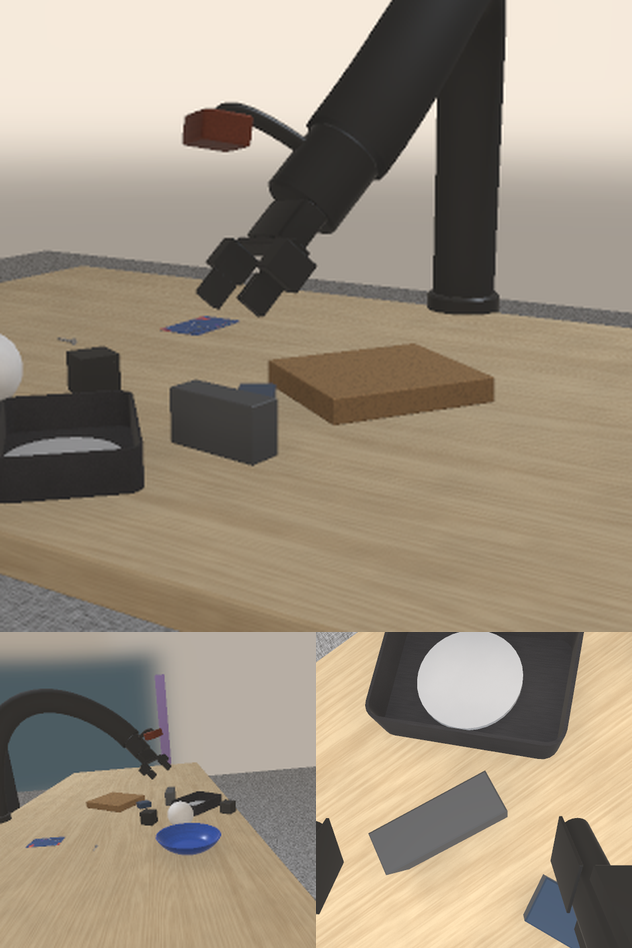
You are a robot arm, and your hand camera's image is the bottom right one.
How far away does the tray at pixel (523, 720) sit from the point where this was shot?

It's 0.230 metres away.

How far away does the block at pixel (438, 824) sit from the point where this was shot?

It's 0.180 metres away.

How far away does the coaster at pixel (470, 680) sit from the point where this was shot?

It's 0.237 metres away.

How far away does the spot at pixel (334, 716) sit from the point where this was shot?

It's 0.254 metres away.

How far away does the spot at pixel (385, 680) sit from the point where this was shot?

It's 0.235 metres away.

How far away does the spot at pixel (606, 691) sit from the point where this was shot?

It's 0.230 metres away.

